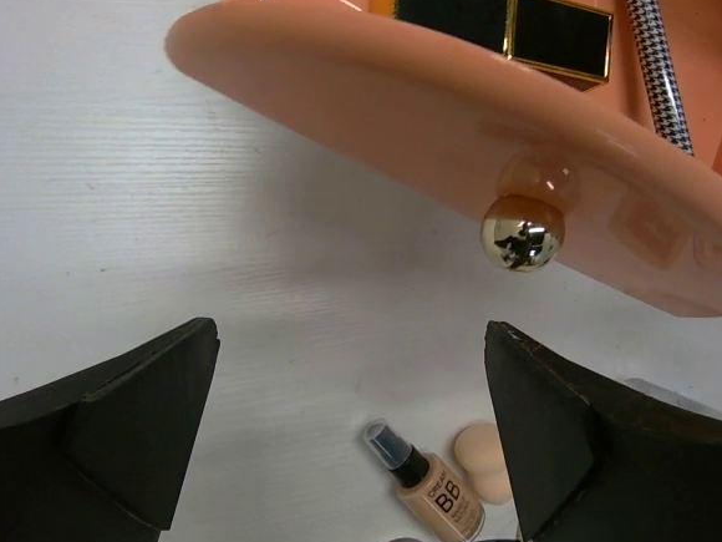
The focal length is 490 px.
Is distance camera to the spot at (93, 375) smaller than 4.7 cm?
No.
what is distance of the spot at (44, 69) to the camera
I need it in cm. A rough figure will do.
28 cm.
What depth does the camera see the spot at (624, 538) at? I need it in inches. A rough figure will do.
3 in.
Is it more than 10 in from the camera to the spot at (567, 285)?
Yes.
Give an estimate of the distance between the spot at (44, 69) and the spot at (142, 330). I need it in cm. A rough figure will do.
16 cm.
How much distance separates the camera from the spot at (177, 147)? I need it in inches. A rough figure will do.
12 in.
